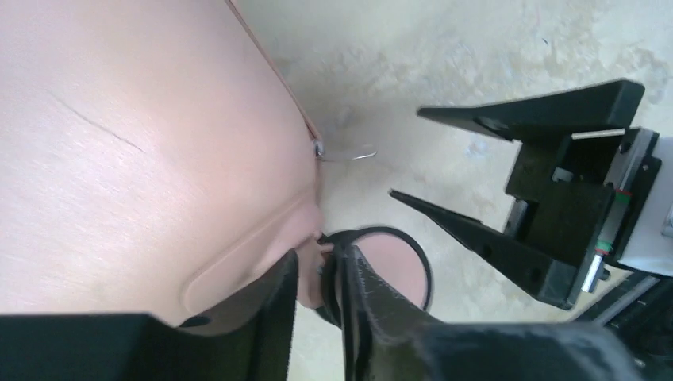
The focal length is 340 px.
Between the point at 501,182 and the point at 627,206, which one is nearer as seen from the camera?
the point at 627,206

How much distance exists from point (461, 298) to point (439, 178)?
140 millimetres

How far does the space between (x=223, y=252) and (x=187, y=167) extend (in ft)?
0.12

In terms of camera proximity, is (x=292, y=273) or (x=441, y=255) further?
(x=441, y=255)

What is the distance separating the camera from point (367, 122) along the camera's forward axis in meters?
0.37

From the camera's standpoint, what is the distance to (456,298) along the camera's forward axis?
1.277ft

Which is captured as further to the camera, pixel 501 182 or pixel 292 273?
pixel 501 182

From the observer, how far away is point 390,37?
0.37m

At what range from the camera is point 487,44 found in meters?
0.39

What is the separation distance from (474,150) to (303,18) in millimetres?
234

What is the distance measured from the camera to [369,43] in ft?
1.19

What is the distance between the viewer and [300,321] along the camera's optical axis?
0.36 m

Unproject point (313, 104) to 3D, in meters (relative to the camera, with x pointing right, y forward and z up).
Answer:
(-0.030, 0.356, 0.093)

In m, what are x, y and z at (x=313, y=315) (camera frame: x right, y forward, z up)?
(-0.030, 0.364, -0.130)

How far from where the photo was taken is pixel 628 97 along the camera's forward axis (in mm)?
150

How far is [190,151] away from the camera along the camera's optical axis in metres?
0.13

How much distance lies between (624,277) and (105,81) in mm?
556
